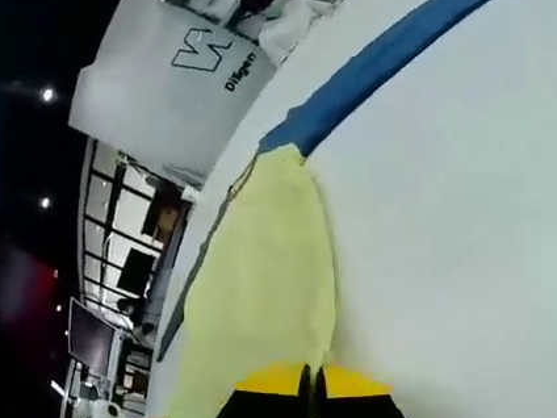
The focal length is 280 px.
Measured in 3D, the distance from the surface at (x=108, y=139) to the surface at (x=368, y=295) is 11.3ft.
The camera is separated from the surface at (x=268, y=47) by 5.2ft.
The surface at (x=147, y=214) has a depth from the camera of 12.7ft.
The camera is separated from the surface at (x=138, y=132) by 9.1ft.
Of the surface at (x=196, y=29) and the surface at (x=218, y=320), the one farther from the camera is the surface at (x=196, y=29).
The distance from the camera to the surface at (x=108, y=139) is 9.0ft.
